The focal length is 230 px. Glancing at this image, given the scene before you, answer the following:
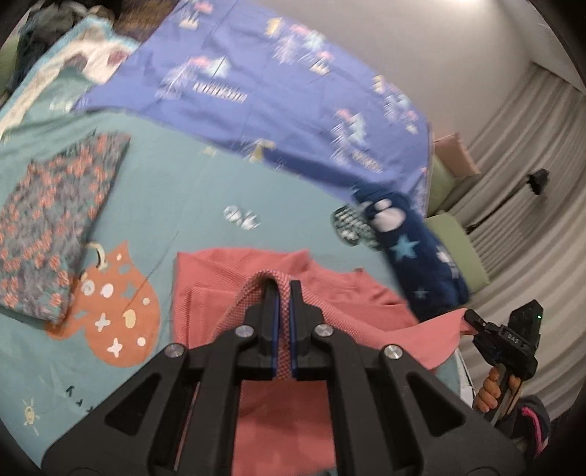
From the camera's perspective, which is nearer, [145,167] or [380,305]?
[145,167]

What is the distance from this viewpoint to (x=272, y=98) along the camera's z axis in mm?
643

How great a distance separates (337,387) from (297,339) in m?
0.03

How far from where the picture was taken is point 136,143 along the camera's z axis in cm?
30.0

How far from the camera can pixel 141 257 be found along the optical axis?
0.20 metres

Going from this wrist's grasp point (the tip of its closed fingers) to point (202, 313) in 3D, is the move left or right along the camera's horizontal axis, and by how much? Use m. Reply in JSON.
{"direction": "left", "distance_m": 0.069}

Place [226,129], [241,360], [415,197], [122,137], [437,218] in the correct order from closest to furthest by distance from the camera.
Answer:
[241,360], [122,137], [226,129], [415,197], [437,218]

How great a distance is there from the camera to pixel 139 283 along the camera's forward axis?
18.3 cm

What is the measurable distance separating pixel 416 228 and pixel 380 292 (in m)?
0.17

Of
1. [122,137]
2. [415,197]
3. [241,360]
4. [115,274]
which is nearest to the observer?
[241,360]

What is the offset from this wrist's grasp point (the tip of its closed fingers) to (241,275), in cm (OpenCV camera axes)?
(-4.2, 1.0, 9.3)

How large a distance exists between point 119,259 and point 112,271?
0.02 m

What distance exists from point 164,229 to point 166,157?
5.66 inches

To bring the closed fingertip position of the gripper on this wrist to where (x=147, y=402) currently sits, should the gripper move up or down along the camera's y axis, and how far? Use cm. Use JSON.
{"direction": "down", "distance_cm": 2.0}

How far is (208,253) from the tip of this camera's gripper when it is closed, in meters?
0.12

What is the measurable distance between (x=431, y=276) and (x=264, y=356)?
0.39m

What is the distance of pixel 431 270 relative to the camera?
13.55 inches

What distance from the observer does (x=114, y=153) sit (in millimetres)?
254

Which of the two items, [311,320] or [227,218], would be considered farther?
[227,218]

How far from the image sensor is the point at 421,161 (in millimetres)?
1006

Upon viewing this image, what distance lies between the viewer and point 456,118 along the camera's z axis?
103.7 cm

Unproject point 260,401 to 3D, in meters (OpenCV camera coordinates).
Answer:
(-0.019, 0.144, 0.149)

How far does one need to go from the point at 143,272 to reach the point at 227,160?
239 millimetres

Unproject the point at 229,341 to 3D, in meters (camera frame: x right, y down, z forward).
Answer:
(-0.020, 0.040, 0.074)

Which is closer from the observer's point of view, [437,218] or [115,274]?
[115,274]

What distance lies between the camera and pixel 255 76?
2.132 ft

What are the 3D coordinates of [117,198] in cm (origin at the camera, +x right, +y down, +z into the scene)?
(-22.2, -4.4, 24.0)
